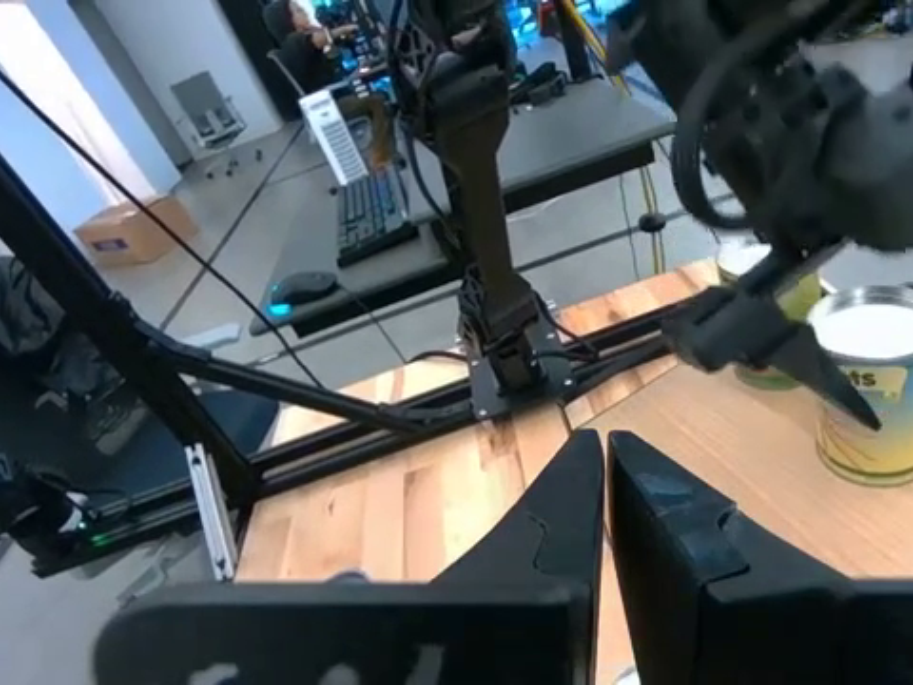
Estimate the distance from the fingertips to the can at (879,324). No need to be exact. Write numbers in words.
Twenty-eight centimetres.
